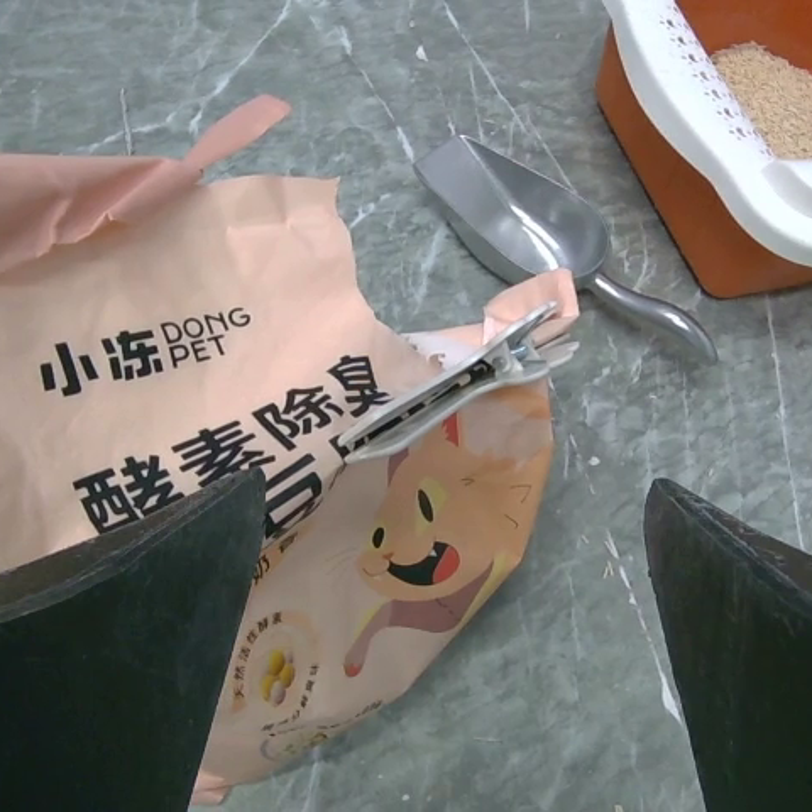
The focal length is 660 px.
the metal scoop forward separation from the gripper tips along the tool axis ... 30.5 cm.
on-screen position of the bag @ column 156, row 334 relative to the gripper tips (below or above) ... Above.
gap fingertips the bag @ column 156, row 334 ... 10.7 cm.
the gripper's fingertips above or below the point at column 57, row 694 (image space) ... Above.
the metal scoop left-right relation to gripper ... Right.
